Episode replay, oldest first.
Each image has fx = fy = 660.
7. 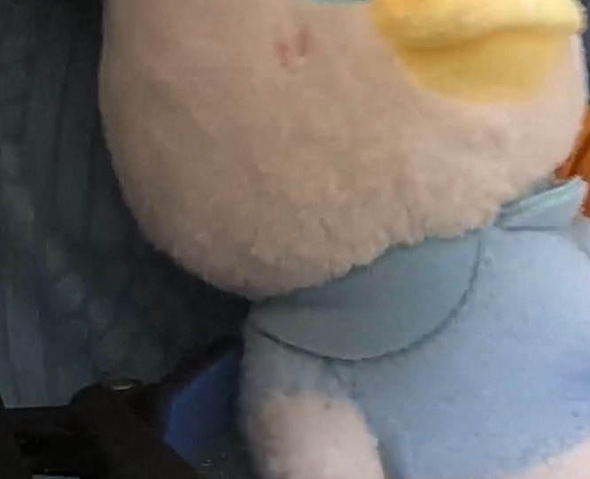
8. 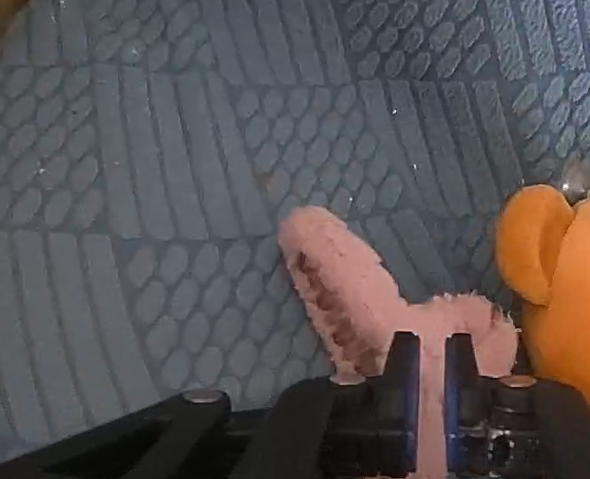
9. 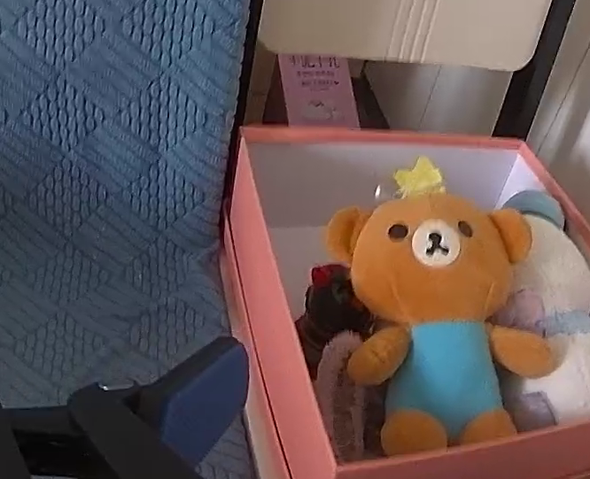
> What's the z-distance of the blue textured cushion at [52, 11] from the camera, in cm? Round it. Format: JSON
{"answer_cm": 50}
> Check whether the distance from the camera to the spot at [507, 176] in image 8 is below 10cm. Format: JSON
{"answer": false}
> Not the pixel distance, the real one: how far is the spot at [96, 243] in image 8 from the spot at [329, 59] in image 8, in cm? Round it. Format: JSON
{"answer_cm": 12}
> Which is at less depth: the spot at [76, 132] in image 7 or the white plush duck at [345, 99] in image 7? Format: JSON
{"answer": "white plush duck at [345, 99] in image 7"}
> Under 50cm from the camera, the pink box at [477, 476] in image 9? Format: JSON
{"answer": true}
